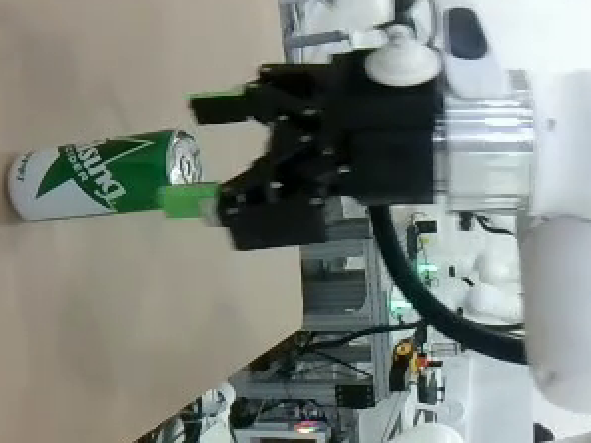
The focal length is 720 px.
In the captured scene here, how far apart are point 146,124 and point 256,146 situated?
0.982 ft

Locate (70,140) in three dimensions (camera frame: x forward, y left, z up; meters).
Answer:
(0.562, 0.179, 0.068)

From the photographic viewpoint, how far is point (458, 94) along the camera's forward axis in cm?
40.4

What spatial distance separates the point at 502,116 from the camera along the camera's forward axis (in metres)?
0.401

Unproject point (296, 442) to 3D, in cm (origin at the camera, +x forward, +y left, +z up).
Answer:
(286.7, -1.7, -89.8)

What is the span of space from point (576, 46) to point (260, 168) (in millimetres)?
3988

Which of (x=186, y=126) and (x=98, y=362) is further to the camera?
(x=186, y=126)

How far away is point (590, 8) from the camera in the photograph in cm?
386.9

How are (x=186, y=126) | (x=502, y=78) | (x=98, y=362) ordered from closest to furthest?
(x=502, y=78) → (x=98, y=362) → (x=186, y=126)

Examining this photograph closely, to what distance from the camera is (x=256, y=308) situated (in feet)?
3.047

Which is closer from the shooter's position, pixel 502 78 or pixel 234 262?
pixel 502 78

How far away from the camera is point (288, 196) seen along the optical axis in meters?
0.415

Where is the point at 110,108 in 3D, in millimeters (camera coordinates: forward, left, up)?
(623, 161, 102)

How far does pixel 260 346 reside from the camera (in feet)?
3.089

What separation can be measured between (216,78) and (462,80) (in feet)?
1.646

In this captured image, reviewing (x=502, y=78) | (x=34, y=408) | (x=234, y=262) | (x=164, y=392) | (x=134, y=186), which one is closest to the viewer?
(x=502, y=78)

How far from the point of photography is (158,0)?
0.725 metres

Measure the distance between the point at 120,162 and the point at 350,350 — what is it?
248.1cm

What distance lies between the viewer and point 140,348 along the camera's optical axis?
0.648m

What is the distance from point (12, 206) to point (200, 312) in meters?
0.321

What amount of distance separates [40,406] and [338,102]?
30.7 cm

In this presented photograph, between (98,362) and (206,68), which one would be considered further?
(206,68)

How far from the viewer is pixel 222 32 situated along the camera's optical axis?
2.903 ft
